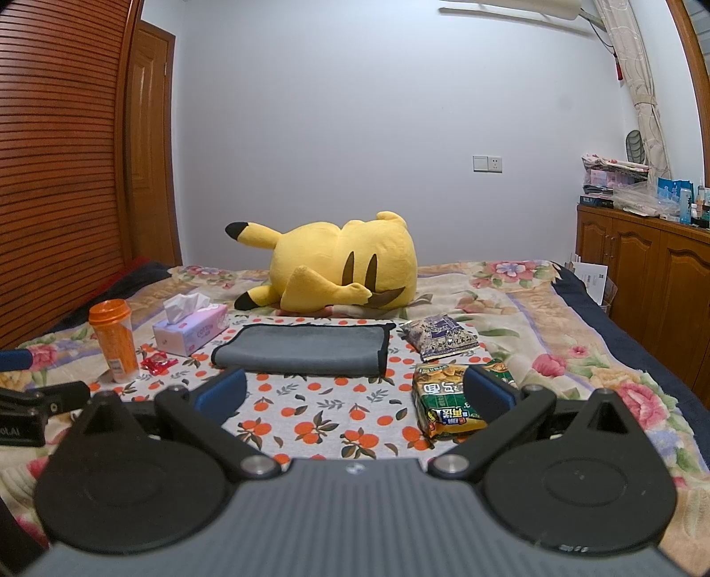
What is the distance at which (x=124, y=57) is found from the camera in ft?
2.437

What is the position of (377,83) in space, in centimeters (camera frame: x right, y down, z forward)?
(11.7, -116.9, 159.0)

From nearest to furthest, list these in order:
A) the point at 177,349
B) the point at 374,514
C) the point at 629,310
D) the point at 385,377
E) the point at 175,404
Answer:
the point at 374,514 → the point at 175,404 → the point at 385,377 → the point at 177,349 → the point at 629,310

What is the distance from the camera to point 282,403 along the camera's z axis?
1.438ft

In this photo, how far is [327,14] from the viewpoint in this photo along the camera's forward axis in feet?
4.822

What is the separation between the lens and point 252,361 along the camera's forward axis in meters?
0.521

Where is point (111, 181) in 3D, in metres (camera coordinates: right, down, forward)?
(-0.855, -0.379, 0.865)

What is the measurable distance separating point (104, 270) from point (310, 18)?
71.19 inches

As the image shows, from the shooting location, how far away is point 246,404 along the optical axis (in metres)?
0.433

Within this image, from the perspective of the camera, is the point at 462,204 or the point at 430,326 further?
the point at 462,204

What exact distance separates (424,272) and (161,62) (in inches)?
85.26

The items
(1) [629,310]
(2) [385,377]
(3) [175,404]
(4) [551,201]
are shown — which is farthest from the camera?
(4) [551,201]

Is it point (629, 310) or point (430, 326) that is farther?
point (629, 310)

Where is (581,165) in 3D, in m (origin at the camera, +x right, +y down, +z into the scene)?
(1.351, -0.751, 1.528)

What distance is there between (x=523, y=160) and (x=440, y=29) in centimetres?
92.6

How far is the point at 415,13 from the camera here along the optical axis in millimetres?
1412

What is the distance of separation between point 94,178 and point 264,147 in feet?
3.790

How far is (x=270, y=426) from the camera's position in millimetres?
387

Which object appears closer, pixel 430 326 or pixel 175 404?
pixel 175 404

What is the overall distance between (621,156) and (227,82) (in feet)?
8.379

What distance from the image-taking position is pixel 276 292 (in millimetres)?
915

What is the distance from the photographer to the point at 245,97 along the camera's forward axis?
1.691 m

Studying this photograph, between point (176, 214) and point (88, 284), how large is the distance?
1.317 meters
